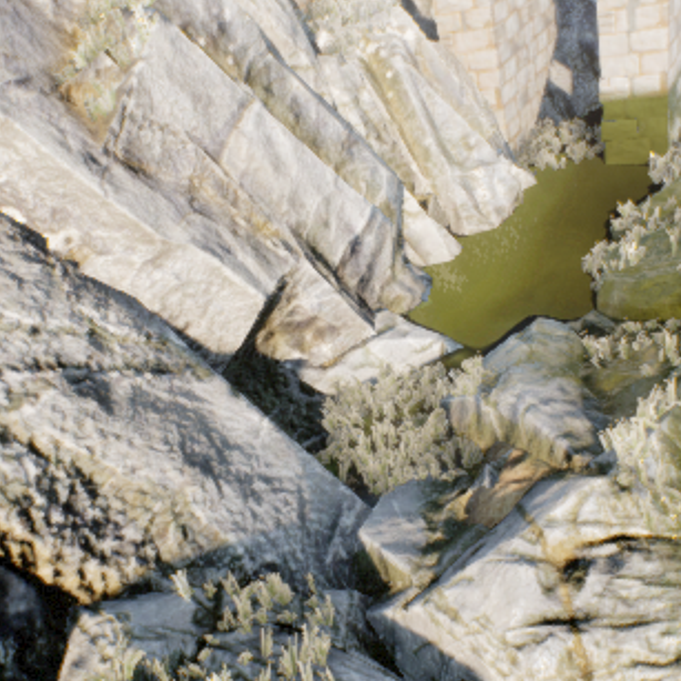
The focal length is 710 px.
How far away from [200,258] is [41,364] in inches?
81.0

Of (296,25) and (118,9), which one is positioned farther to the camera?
(296,25)

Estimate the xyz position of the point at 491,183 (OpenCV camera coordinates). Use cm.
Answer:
(268, -279, 1239)

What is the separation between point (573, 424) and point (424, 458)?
174 centimetres

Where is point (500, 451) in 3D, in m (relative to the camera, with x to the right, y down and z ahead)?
(1.66, 1.14, 7.33)

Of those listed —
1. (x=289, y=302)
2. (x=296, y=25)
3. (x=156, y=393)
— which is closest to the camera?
(x=156, y=393)

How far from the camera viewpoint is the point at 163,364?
7.41 m

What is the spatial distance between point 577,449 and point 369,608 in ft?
7.85

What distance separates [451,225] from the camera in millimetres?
12577

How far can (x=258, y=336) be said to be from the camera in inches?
359

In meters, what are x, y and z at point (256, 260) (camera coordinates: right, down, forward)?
(-0.99, -0.96, 8.46)

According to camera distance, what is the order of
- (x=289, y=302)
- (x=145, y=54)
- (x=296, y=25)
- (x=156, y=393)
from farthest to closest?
(x=296, y=25) > (x=289, y=302) > (x=145, y=54) > (x=156, y=393)

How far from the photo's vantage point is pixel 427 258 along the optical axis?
11.9 m

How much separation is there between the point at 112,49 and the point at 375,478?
5.60m

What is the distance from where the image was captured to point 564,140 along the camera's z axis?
14.6 metres

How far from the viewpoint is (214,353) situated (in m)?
8.21

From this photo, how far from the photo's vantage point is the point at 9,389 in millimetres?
6263

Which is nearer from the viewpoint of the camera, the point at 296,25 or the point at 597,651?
the point at 597,651

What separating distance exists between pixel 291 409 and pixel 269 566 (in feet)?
8.27

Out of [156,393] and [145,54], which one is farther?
[145,54]

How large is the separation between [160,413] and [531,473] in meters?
3.64

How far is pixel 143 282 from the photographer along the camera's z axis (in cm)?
772

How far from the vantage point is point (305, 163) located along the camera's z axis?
9285 millimetres
